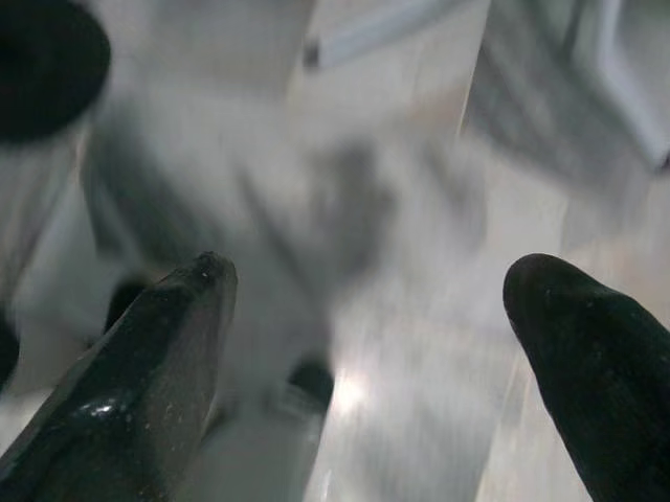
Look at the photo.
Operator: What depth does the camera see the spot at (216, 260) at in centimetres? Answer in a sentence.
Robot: The scene depth at the spot at (216, 260) is 10 centimeters.
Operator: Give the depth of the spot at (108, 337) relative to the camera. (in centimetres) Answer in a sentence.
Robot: Relative to the camera, the spot at (108, 337) sits at a depth of 7 centimeters.
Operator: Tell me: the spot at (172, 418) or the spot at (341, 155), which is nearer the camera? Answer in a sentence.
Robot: Of the spot at (172, 418) and the spot at (341, 155), the one in front from the camera's view is the spot at (172, 418).
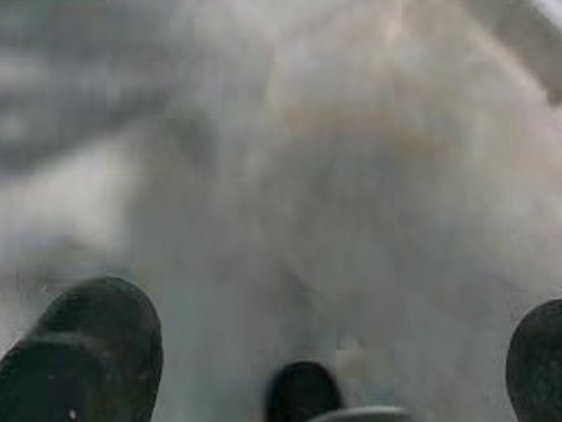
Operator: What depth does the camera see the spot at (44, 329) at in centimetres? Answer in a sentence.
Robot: The scene depth at the spot at (44, 329) is 8 centimeters.
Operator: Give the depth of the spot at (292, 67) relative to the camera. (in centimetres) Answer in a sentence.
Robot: Relative to the camera, the spot at (292, 67) sits at a depth of 69 centimeters.
